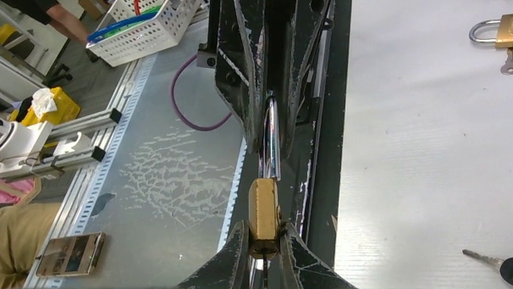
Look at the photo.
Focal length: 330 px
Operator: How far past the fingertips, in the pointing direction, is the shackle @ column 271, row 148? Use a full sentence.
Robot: Projected onto the approach axis, the distance from the fingertips to the shackle @ column 271, row 148 comes to 3.0 centimetres.
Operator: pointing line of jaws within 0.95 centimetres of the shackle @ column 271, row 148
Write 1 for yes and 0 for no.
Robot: 0
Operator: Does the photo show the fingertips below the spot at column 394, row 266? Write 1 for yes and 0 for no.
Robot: 0.
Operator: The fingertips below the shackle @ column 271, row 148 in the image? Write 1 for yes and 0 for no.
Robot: 1.
